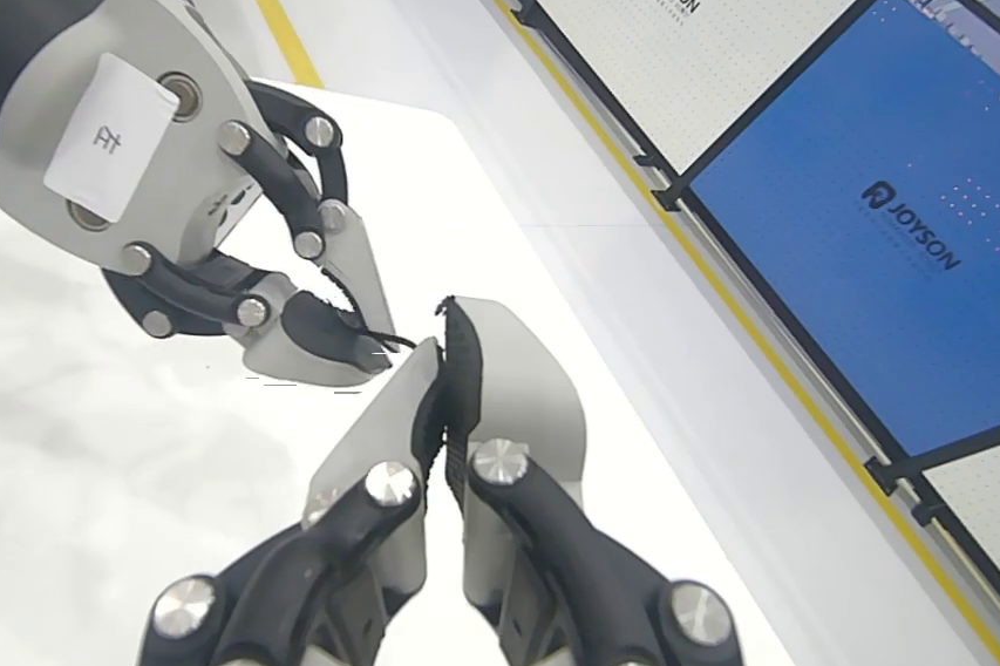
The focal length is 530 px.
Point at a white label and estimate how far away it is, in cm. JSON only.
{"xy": [115, 129], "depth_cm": 13.8}
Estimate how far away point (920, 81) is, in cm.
175.6
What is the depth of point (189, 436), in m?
0.328
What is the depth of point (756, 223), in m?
2.214
